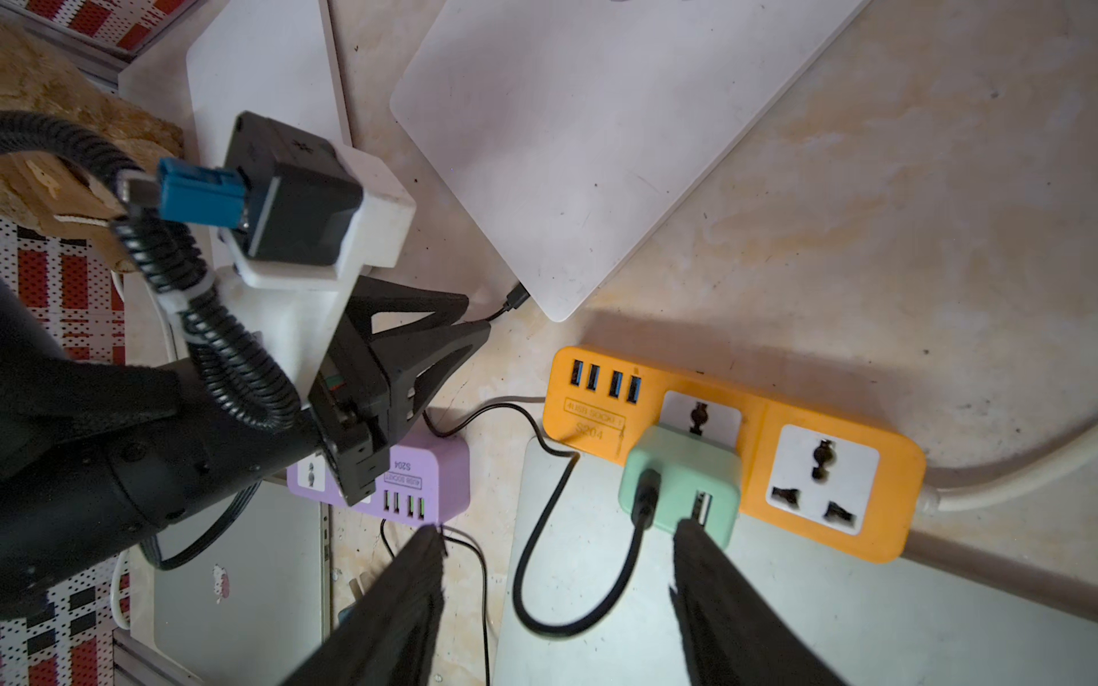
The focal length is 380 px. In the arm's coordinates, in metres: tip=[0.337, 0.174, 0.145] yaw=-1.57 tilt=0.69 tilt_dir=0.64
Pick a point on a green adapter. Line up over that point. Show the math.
Green adapter: pixel (683, 486)
Going straight down, the gripper lands at: (621, 490)
Offset right in the picture ≈ 0.023 m
Offset up in the picture ≈ 0.004 m
Picture right, in the arm's axes = (cos(yaw), sin(yaw)) = (cos(-1.57), sin(-1.57)) = (0.001, -1.000)
Picture up, in the arm's axes = (-sin(yaw), cos(yaw)) = (1.000, 0.001)
Move = offset right · picture right + offset up · picture up = 0.023 · (0.001, -1.000) + 0.004 · (1.000, 0.001) = (0.004, -0.023) m
Goal = tip + move = (0.337, 0.174) + (0.004, -0.023) = (0.341, 0.151) m
Length of the move = √(0.004² + (-0.023)²) = 0.023 m
Already lined up (within 0.02 m)? 0.023 ≥ 0.02, so no
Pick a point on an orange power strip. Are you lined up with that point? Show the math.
Orange power strip: pixel (831, 476)
Going straight down, the gripper lands at: (621, 490)
Offset right in the picture ≈ 0.074 m
Offset up in the picture ≈ 0.003 m
Picture right, in the arm's axes = (cos(yaw), sin(yaw)) = (cos(-1.57), sin(-1.57)) = (0.001, -1.000)
Picture up, in the arm's axes = (-sin(yaw), cos(yaw)) = (1.000, 0.001)
Move = offset right · picture right + offset up · picture up = 0.074 · (0.001, -1.000) + 0.003 · (1.000, 0.001) = (0.003, -0.074) m
Goal = tip + move = (0.337, 0.174) + (0.003, -0.074) = (0.340, 0.100) m
Length of the move = √(0.003² + (-0.074)²) = 0.074 m
Lined up (within 0.02 m)? 0.074 ≥ 0.02, so no
